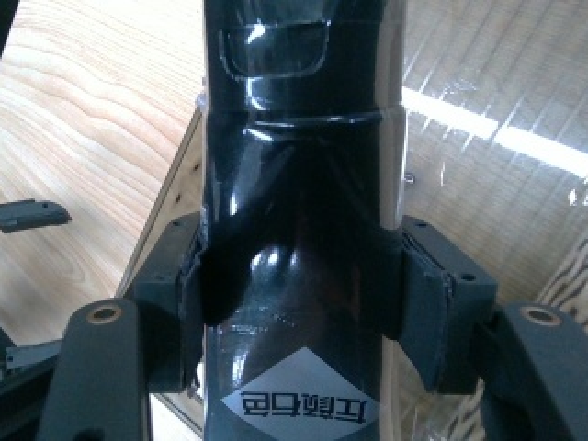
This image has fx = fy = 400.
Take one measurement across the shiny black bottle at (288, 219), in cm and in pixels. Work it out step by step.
Physical span ≈ 4.1 cm
Edges: (203, 218), (399, 222)
Apparent span = √((399 − 203)² + (222 − 218)²) = 196 px
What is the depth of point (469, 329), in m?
0.072
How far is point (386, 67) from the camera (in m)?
0.074
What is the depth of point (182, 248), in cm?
8.2
